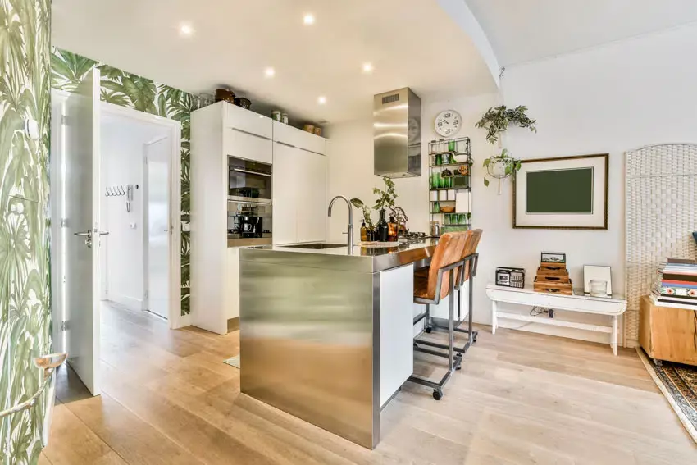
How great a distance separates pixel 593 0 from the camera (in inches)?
95.7

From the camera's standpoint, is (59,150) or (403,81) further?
(403,81)

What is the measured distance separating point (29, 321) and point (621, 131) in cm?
431

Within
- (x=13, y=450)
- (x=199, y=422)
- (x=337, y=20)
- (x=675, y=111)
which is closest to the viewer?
(x=13, y=450)

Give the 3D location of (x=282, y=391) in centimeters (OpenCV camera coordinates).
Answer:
(-39, 94, 190)

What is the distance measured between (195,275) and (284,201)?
131 centimetres

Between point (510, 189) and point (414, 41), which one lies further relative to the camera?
point (510, 189)

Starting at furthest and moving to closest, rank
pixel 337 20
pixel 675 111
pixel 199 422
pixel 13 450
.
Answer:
pixel 675 111, pixel 337 20, pixel 199 422, pixel 13 450

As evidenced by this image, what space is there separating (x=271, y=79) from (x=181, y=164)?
1341mm

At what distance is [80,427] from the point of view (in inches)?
68.6

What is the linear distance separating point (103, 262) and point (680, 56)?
691cm

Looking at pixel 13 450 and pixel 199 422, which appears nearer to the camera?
pixel 13 450

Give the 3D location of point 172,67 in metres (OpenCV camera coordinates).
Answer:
(-1.61, -1.51, 2.96)

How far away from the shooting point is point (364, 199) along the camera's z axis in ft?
14.4

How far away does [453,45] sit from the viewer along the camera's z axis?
2527 mm

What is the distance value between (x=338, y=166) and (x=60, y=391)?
367 centimetres

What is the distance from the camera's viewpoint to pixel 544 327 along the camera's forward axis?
3.31m

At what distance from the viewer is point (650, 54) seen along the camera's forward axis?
2861 millimetres

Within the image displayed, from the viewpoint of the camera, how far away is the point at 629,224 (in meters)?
2.93

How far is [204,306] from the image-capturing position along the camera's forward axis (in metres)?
3.46

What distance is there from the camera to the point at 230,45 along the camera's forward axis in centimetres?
259

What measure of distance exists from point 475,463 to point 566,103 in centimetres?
328

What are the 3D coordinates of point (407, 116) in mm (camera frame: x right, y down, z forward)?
(612, -1215, 3369)
